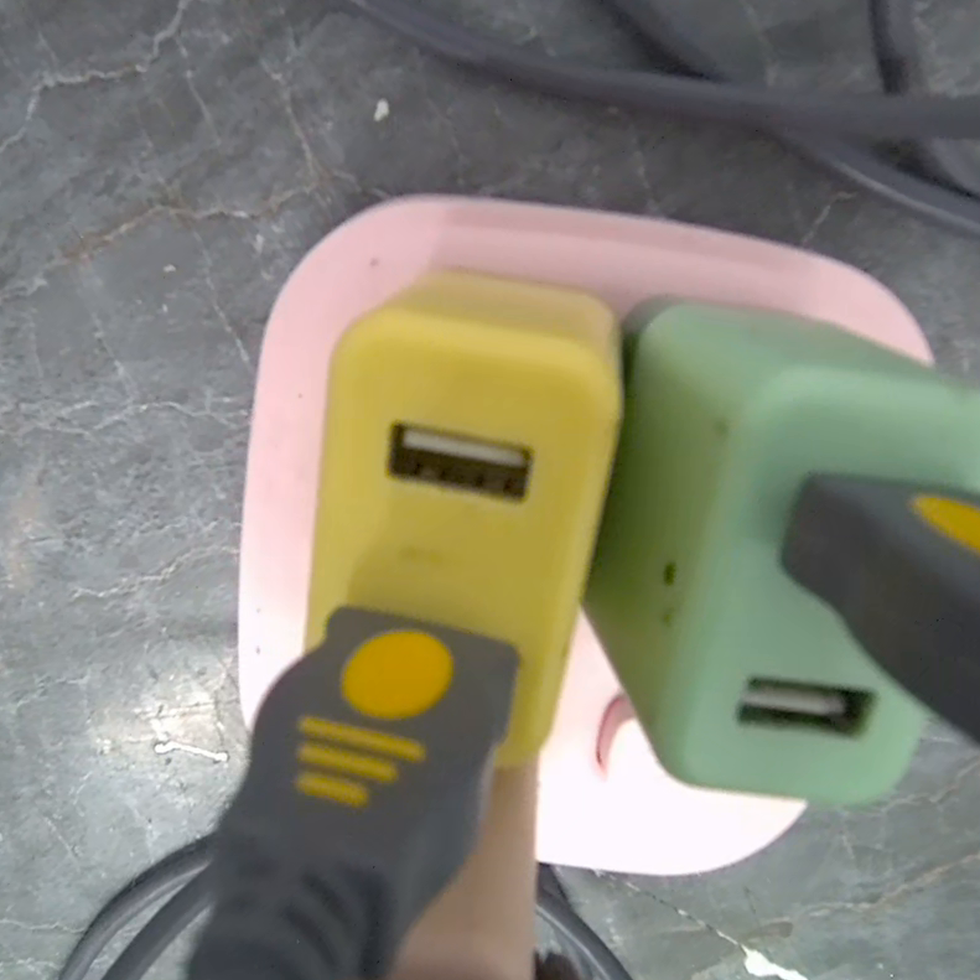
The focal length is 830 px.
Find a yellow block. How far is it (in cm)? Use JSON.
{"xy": [460, 452], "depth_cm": 8.2}
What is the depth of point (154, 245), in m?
0.144
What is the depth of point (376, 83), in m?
0.133
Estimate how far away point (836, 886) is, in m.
0.176
